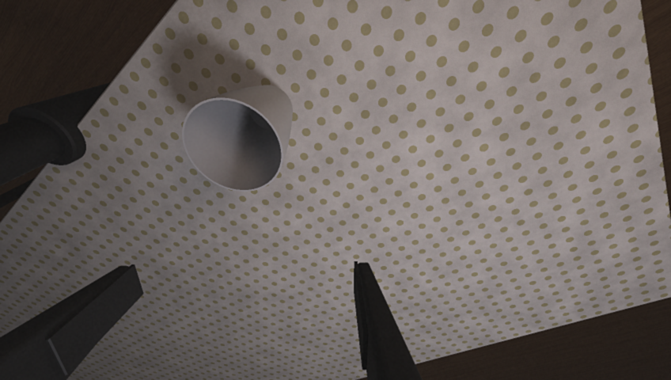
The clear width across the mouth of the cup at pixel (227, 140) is 3.6 inches.
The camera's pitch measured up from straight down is 33°.
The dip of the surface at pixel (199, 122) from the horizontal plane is 85°.
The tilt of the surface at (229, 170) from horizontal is 85°.
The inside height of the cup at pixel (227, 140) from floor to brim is 5.1 inches.
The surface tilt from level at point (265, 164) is 84°.
